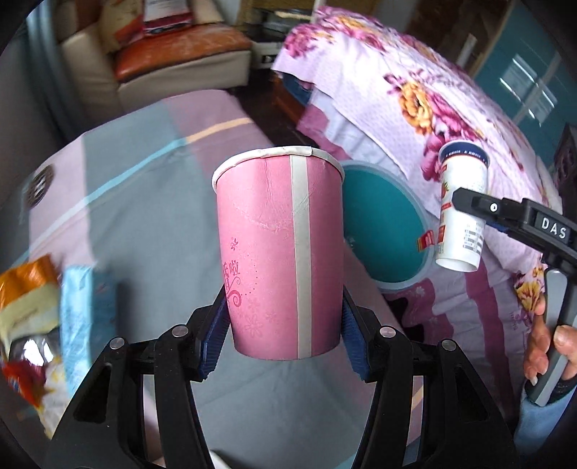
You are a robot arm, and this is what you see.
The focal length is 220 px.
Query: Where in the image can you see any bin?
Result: <389, 231>
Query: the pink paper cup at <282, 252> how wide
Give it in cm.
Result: 5.5 cm
